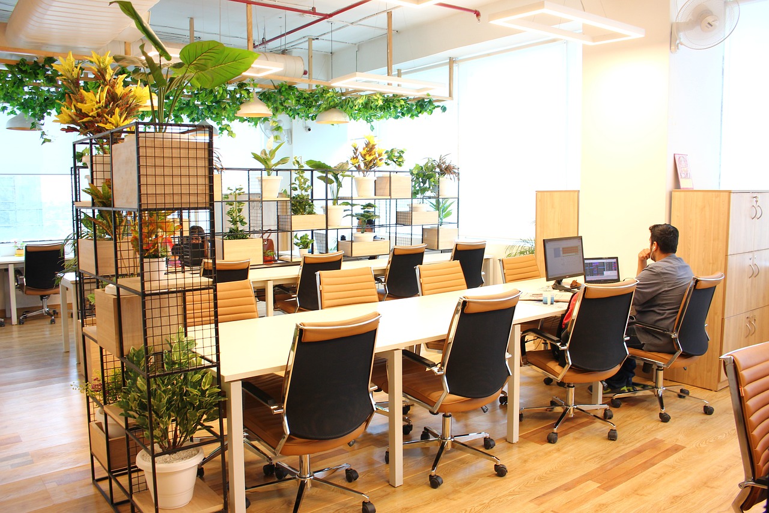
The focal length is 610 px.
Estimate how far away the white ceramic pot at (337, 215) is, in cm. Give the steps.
Edges: (336, 205), (336, 227)
True size ≈ 24.8 cm
Size in the image = 227 - 205 = 22 px
Distance from the camera = focal length · true size / size in the image = 610 · 24.8 / 22 = 687.6 cm
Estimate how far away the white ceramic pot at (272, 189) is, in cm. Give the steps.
Edges: (271, 175), (271, 199)
True size ≈ 25.0 cm
Size in the image = 199 - 175 = 24 px
Distance from the camera = focal length · true size / size in the image = 610 · 25.0 / 24 = 635.4 cm
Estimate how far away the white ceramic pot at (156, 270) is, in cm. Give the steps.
Edges: (143, 269), (166, 269)
True size ≈ 9.7 cm
Size in the image = 166 - 143 = 23 px
Distance from the camera = focal length · true size / size in the image = 610 · 9.7 / 23 = 257.3 cm
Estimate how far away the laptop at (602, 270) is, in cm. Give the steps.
Edges: (584, 270), (619, 270)
True size ≈ 28.6 cm
Size in the image = 619 - 584 = 35 px
Distance from the camera = focal length · true size / size in the image = 610 · 28.6 / 35 = 498.5 cm
